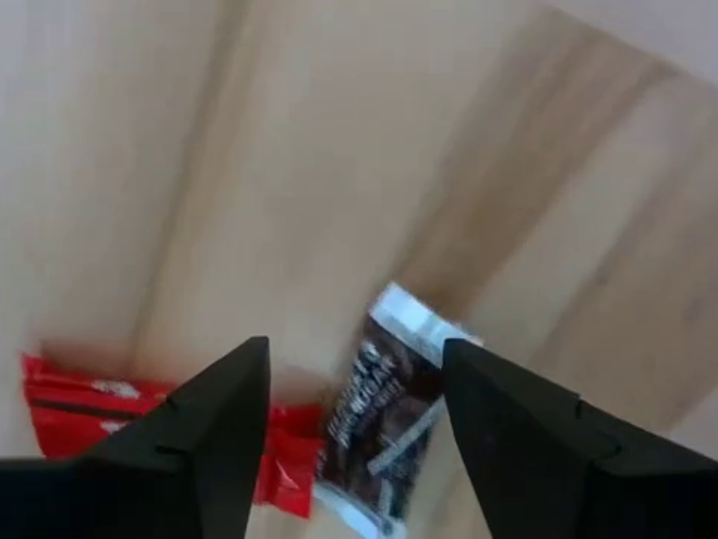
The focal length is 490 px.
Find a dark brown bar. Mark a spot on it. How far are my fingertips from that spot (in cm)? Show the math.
Where the fingertips would meet: at (358, 359), depth ≈ 11.0 cm
Dark brown bar: at (383, 427), depth ≈ 12.2 cm
Forward = object depth - fingertip depth = 12.2 - 11.0 = 1.2 cm
Right of the fingertips ≈ 0.8 cm
Down from the fingertips ≈ 2.0 cm
Straight-line distance = √(forward² + right² + down²) = √(1.2² + 0.8² + 2.0²) = 2.5 cm
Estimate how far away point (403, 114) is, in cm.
10.8
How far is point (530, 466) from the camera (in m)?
0.07
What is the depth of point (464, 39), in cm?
10.1
